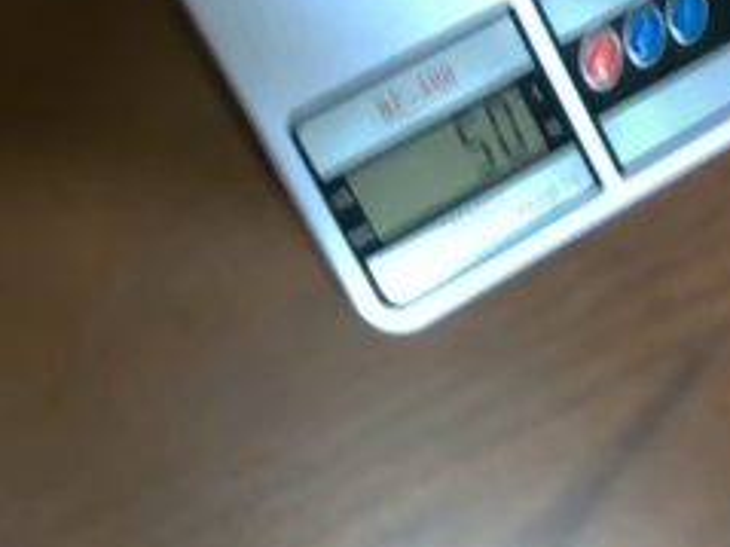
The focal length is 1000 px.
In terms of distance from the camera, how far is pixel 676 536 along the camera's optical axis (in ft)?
0.900

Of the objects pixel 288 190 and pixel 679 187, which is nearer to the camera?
pixel 288 190

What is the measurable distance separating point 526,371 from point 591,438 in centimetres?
2.6

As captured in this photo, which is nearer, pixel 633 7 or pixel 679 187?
pixel 633 7

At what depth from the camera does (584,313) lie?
0.274 metres

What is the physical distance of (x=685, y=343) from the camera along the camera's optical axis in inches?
10.93

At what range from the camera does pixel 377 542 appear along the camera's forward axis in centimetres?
26.5

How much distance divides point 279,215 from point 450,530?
95 millimetres

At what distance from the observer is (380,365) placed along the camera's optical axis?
267 mm

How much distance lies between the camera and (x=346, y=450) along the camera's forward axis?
265 mm

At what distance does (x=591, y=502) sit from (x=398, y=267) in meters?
0.086

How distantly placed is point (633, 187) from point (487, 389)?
0.221 feet

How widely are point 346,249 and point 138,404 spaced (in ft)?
0.218

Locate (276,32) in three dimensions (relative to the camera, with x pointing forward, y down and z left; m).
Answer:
(0.244, -0.060, 0.021)

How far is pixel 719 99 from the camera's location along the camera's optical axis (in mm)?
265

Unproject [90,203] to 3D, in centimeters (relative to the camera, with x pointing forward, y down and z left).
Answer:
(26.1, -1.8, 7.0)

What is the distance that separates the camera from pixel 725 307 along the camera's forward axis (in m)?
0.279

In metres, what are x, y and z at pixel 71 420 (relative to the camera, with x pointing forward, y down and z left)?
(0.258, 0.036, 0.073)

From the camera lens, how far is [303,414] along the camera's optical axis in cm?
26.4

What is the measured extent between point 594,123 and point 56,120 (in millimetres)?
140

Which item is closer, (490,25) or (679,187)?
(490,25)
